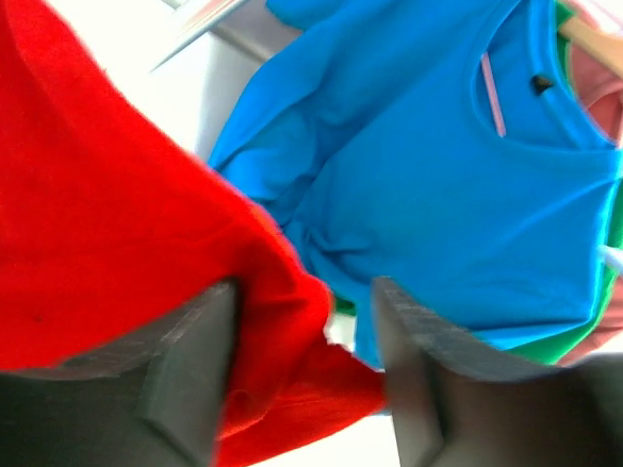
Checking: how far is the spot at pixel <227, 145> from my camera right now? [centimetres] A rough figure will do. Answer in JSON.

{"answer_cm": 46}

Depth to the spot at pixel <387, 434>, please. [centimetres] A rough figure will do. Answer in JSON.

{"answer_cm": 62}

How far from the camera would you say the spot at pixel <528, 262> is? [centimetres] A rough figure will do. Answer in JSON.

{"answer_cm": 34}

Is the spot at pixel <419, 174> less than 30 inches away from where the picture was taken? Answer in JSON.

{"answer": true}

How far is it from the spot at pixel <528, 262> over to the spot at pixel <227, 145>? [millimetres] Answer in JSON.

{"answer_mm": 320}

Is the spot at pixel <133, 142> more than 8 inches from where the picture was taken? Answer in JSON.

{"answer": false}

